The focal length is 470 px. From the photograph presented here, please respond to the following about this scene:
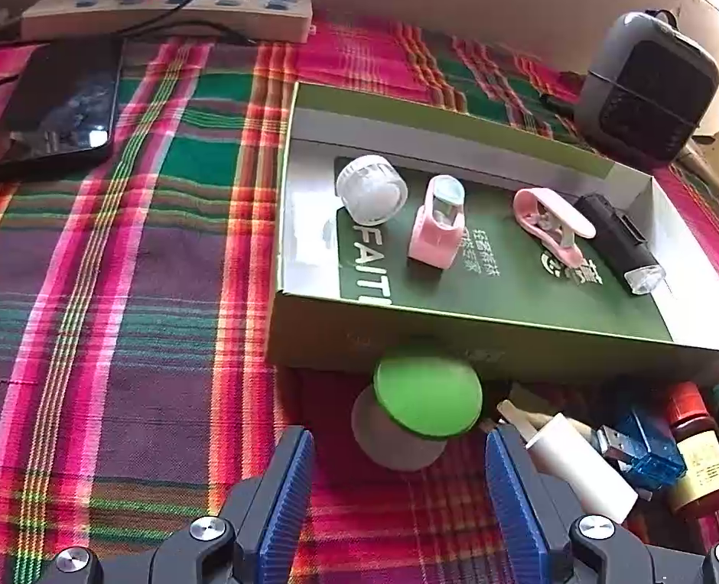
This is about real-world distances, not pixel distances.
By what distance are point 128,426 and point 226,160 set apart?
0.140 m

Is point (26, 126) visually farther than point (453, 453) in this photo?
Yes

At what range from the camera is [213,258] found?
181 millimetres

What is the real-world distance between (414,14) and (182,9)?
0.816ft

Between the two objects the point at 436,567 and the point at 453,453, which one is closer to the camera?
the point at 436,567

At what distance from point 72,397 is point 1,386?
0.030 metres

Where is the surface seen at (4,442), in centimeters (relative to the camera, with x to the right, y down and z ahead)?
(-11.6, 4.6, 11.4)

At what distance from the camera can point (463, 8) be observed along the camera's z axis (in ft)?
1.432

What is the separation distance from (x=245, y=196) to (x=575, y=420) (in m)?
0.173

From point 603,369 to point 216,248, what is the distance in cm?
16.4

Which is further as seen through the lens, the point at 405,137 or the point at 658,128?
the point at 658,128

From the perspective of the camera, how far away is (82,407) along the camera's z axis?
5.12 inches

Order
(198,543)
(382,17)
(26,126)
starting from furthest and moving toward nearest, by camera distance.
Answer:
(382,17)
(26,126)
(198,543)

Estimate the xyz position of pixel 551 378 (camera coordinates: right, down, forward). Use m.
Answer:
(0.075, 0.034, 0.172)

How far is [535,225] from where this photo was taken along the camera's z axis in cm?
23.9

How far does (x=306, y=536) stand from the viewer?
0.123 m

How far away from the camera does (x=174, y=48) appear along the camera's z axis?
0.979 feet

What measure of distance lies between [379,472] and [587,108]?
14.11 inches

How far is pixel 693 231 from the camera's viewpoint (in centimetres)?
32.9

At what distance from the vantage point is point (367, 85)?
316 millimetres

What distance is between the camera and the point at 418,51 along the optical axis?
0.400 metres

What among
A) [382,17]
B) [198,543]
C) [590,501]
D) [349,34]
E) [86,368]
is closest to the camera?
[198,543]

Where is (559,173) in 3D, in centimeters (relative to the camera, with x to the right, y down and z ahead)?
(12.3, -7.6, 26.8)
